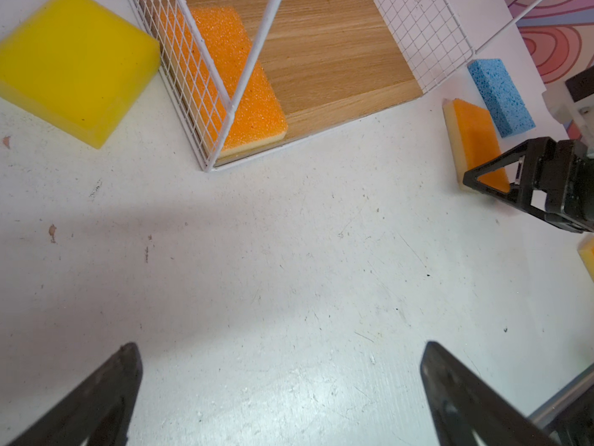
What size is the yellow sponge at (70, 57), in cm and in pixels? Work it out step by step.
Actual size ≈ 8.7 cm
Opposite edges: (35, 114), (103, 7)
Size in pixels = sqrt((103 - 35)^2 + (114 - 7)^2) = 127 px
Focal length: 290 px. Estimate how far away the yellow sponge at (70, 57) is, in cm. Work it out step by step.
Distance = focal length * actual size / size in pixels = 290 * 8.7 / 127 = 19.9 cm
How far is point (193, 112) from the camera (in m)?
0.215
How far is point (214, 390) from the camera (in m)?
0.190
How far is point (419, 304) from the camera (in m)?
0.279
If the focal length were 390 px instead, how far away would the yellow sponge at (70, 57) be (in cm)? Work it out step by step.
Distance = focal length * actual size / size in pixels = 390 * 8.7 / 127 = 26.7 cm
